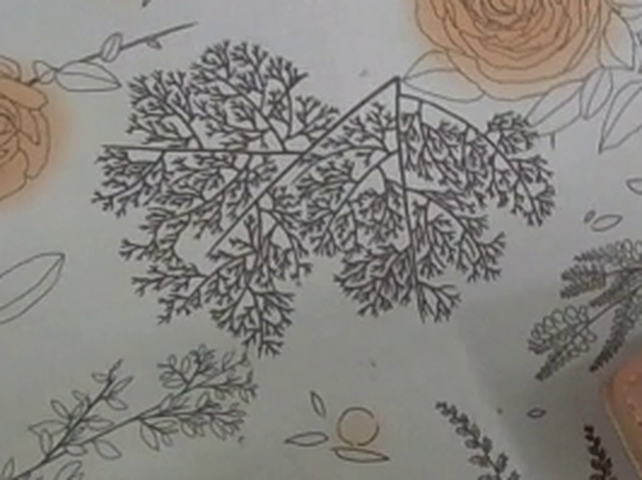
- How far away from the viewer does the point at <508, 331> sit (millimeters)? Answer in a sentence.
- The point at <508, 331> sits 176 mm from the camera.
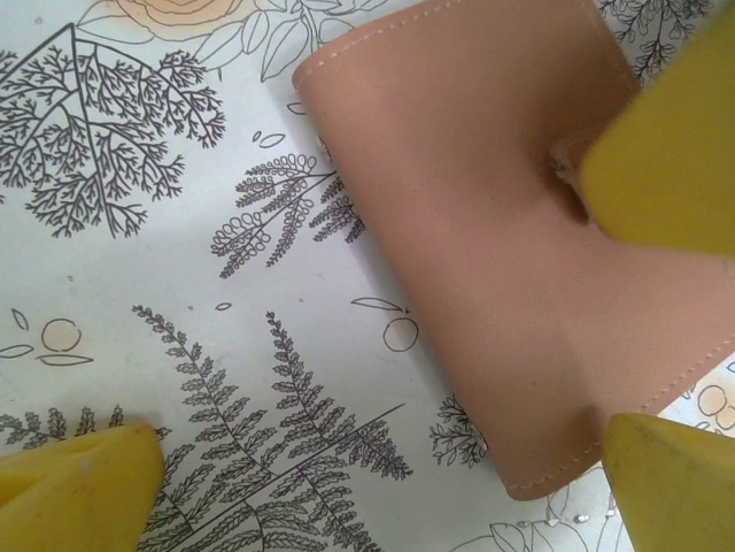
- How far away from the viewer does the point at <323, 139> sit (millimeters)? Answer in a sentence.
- The point at <323, 139> sits 97 mm from the camera.
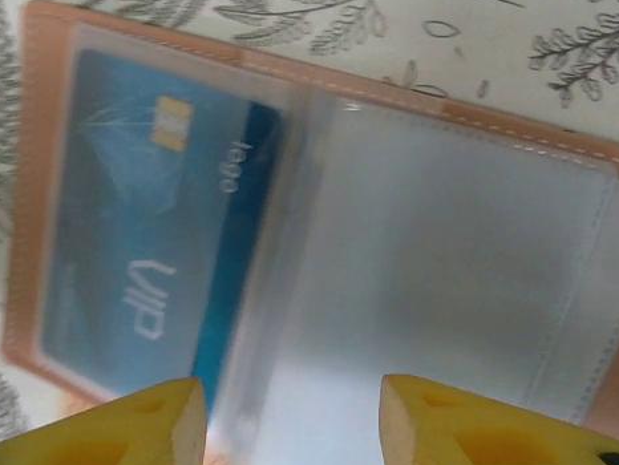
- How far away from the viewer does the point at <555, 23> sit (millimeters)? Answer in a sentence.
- The point at <555, 23> sits 95 mm from the camera.
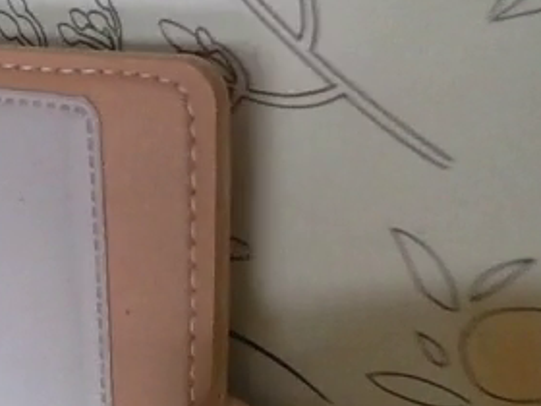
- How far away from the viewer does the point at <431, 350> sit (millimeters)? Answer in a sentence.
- The point at <431, 350> sits 85 mm from the camera.
